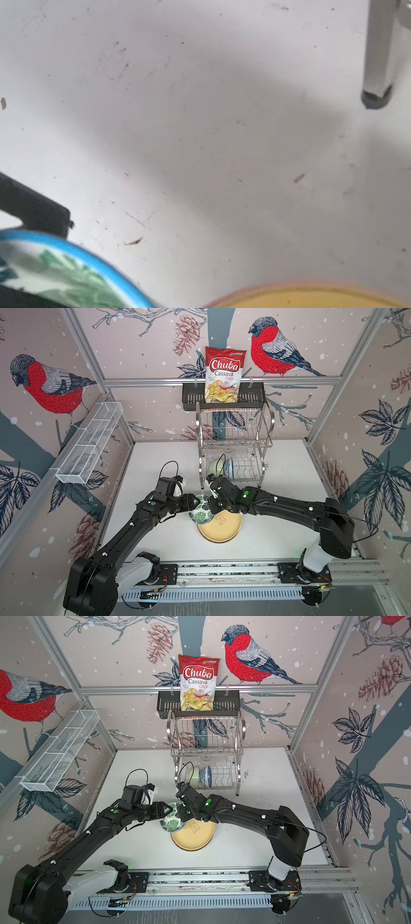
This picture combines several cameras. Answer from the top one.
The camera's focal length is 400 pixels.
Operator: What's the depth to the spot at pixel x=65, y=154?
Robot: 28.7 cm
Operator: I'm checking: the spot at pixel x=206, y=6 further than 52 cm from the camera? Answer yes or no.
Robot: No
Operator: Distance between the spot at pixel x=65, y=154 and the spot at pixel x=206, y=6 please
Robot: 13.5 cm
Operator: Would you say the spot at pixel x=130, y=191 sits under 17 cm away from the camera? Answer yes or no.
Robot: No
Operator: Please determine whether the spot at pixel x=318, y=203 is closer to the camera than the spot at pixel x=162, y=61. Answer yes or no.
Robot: Yes
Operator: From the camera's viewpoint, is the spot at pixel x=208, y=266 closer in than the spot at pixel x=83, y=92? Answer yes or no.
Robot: Yes
